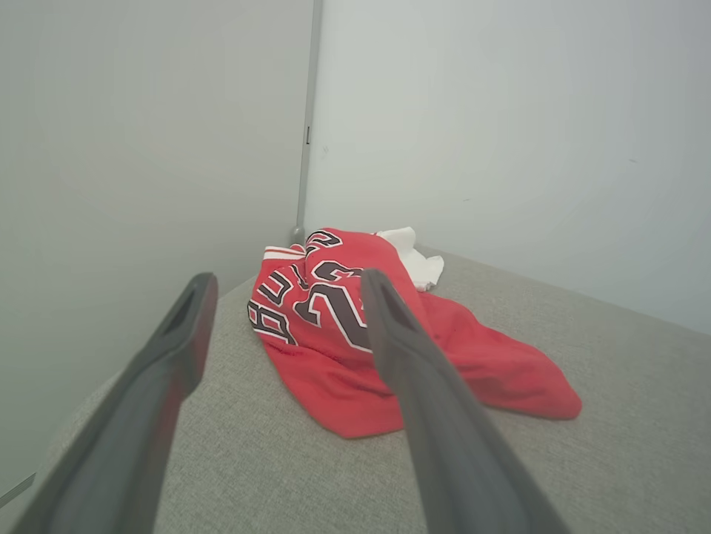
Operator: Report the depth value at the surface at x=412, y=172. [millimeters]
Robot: 723 millimeters
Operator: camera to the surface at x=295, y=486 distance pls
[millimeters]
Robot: 224 millimeters
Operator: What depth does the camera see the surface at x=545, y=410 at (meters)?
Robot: 0.288 meters
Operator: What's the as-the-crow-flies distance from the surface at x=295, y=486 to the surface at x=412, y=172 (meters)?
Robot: 0.610 meters
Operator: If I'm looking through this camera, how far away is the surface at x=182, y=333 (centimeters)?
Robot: 7.6 centimeters
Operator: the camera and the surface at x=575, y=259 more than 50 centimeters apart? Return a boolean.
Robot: true
